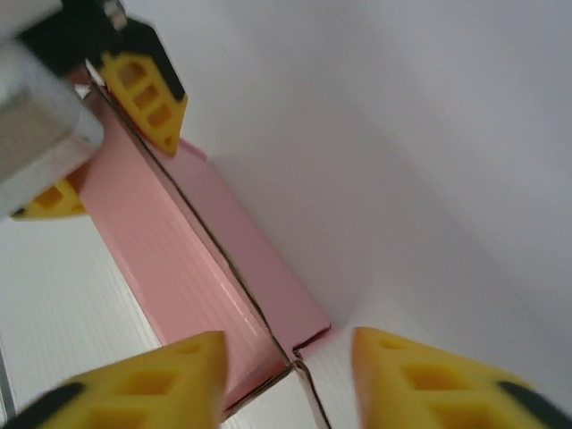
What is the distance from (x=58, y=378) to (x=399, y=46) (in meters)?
0.334

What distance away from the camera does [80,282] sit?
252 mm

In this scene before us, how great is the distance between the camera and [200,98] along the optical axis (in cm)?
27.5

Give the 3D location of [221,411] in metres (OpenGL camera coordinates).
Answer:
(-0.017, -0.049, -0.087)

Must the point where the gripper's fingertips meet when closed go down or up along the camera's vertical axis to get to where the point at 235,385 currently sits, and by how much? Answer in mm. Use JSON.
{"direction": "down", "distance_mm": 20}

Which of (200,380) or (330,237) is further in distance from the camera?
(330,237)

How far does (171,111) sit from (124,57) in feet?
0.108

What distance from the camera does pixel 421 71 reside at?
0.243 meters

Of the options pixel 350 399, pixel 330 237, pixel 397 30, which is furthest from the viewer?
pixel 397 30

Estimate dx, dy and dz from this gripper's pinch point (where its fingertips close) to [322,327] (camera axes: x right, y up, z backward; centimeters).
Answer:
(1.9, -3.1, -11.1)

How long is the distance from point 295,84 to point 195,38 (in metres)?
0.104

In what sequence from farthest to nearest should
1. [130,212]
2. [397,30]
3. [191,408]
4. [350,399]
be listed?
[397,30]
[350,399]
[130,212]
[191,408]

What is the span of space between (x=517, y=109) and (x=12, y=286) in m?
0.380

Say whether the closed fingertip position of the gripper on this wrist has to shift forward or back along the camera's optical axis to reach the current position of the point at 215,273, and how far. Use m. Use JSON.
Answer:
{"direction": "forward", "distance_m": 0.026}

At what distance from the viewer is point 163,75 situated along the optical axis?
6.25 inches

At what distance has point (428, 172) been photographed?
22.3 cm

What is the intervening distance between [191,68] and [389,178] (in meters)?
0.184

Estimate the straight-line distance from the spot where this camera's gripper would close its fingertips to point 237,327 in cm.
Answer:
2.6

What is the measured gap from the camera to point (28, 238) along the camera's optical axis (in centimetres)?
27.2

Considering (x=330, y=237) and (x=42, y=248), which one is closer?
(x=330, y=237)

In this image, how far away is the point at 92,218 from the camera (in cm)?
14.1

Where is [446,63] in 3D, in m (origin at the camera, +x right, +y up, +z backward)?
(0.110, 0.105, -0.241)

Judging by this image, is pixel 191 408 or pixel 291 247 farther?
pixel 291 247

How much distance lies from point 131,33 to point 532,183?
0.227 m

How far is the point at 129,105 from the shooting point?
0.479ft

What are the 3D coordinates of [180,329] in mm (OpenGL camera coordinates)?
(-38, -41, -123)

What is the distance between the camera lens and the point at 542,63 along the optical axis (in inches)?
8.94
